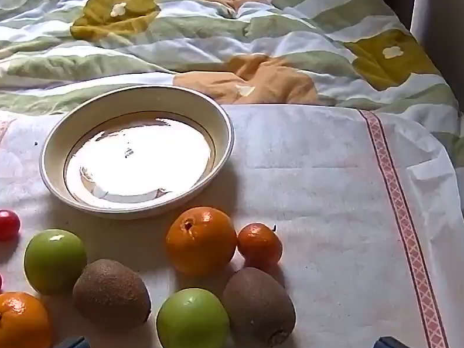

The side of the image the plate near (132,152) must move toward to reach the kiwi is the right.
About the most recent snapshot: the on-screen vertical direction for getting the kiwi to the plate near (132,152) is up
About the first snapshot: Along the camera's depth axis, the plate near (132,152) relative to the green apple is farther.
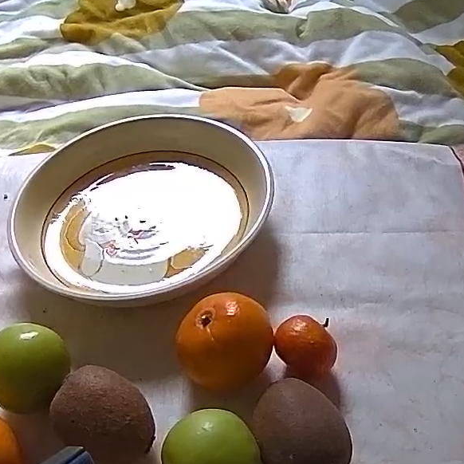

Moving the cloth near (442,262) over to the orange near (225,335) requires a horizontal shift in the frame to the left.
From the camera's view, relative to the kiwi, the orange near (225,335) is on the left.
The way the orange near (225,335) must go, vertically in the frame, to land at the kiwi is down.
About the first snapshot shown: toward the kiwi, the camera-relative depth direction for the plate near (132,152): closer
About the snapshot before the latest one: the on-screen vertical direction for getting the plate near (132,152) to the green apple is down
